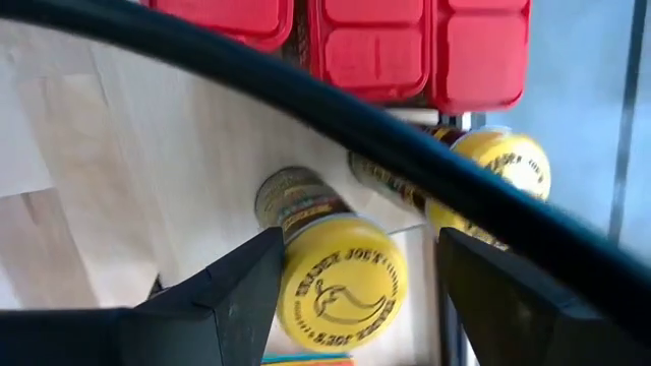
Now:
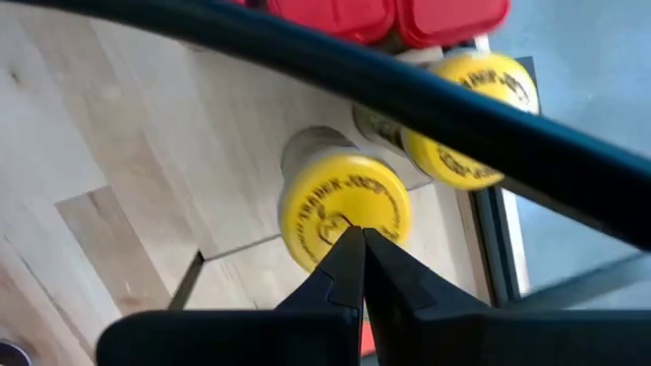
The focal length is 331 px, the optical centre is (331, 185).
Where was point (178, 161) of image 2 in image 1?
[154, 176]
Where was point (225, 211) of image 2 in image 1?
[197, 237]
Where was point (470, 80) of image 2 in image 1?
[501, 158]
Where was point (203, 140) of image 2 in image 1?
[188, 158]
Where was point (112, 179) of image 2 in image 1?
[59, 181]
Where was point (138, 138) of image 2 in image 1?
[103, 140]
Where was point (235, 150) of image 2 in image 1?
[221, 173]
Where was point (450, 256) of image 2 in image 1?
[408, 300]
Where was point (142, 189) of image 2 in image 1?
[96, 197]
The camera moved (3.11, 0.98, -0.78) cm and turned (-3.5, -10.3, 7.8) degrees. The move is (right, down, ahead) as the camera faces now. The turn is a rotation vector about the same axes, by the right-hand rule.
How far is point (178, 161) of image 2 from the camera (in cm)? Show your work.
Match in image 1: (154, 176)
Lens distortion: small
Corrected for the turn = (154, 176) rotated by (3.5, 10.3, -7.8) degrees = (223, 176)
Disparity in x = 223 − 178 = 45 px
Pixels from centre = 223 − 331 = -108 px
Depth = (focal length × move right − pixels from centre × move ahead) ÷ disparity = (331 × 3.11 − (-108) × (-0.78)) ÷ 45 = (1029.41 − 84.24) ÷ 45 = 945.17 ÷ 45 = 21.0 cm
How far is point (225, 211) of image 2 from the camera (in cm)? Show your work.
Match in image 1: (197, 237)
Lens distortion: small
Corrected for the turn = (197, 237) rotated by (3.5, 10.3, -7.8) degrees = (269, 227)
Disparity in x = 269 − 225 = 44 px
Pixels from centre = 269 − 331 = -62 px
Depth = (focal length × move right − pixels from centre × move ahead) ÷ disparity = (331 × 3.11 − (-62) × (-0.78)) ÷ 44 = (1029.41 − 48.36) ÷ 44 = 981.05 ÷ 44 = 22.3 cm
